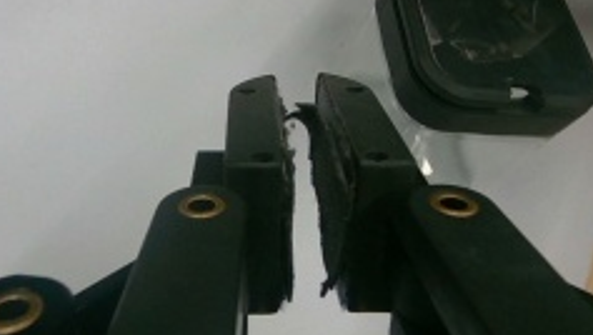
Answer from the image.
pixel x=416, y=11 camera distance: 201 millimeters
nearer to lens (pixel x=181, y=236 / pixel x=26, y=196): pixel x=181, y=236
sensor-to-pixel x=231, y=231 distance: 62 millimeters
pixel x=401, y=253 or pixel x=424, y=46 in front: pixel x=401, y=253
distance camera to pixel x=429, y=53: 190 millimeters
